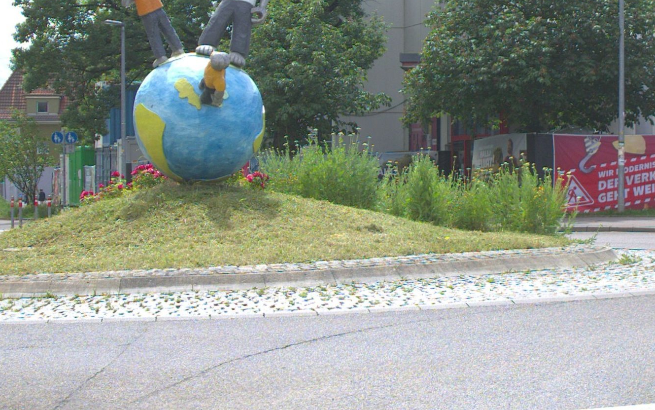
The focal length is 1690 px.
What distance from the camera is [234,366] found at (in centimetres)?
1224

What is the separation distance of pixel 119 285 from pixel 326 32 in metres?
30.6

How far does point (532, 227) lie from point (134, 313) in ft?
33.1

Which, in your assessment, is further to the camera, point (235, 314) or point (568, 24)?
point (568, 24)

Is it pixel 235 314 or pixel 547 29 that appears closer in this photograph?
pixel 235 314

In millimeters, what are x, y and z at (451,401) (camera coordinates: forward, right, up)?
(10468, 767, -1211)

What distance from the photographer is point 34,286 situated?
18.2m

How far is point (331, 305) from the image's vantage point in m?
16.3

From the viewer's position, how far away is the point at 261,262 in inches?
743

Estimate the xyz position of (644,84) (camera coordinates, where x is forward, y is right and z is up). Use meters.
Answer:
(42.52, 7.99, 3.02)

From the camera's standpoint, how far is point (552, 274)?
19216mm

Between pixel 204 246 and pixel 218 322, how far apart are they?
506 cm

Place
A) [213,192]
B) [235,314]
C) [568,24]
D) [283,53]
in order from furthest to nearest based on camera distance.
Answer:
[283,53]
[568,24]
[213,192]
[235,314]

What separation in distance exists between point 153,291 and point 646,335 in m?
6.09

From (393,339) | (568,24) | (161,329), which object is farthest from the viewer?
(568,24)

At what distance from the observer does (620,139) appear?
1624 inches

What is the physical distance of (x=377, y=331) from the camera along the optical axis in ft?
47.1

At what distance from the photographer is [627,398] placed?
10.5 metres

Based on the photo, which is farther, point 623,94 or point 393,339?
point 623,94

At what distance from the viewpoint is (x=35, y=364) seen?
490 inches

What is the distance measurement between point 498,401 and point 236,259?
29.2 ft

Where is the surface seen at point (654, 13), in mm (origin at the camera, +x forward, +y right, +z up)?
(41223, 7979, 4648)

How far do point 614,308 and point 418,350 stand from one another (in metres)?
3.69
